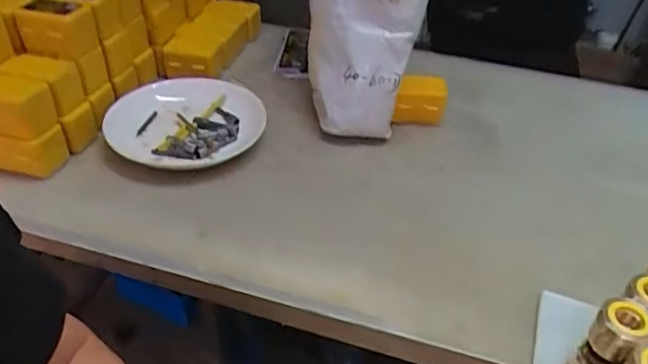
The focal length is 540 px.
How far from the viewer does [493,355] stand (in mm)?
487

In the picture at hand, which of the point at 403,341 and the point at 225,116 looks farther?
the point at 225,116

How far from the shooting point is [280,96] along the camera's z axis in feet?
2.526

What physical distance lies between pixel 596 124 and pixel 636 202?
0.631 feet

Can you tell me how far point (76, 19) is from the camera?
2.107 ft

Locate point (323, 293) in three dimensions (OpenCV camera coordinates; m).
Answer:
(0.000, 0.110, 0.529)

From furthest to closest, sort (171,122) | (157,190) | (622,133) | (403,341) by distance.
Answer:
(622,133), (171,122), (157,190), (403,341)

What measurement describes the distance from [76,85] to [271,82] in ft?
0.889

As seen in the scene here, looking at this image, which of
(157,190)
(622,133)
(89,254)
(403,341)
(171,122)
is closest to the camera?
(403,341)

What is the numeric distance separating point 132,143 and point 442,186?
1.273 ft

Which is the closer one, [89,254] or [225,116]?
[89,254]

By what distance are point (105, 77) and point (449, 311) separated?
0.517m

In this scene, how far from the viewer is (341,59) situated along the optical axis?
66.2 centimetres

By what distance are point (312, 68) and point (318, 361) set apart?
0.685 metres

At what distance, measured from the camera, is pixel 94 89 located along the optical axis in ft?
2.245

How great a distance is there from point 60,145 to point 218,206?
0.212 meters

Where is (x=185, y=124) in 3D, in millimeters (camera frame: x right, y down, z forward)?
(-180, -74, 697)

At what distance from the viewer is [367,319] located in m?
0.506

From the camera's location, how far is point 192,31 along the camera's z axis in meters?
0.841

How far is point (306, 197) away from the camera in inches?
27.39

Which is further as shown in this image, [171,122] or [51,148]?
[171,122]

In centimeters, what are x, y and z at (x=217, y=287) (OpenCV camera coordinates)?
(-10.7, 10.6, 53.9)

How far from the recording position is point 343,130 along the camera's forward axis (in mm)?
716
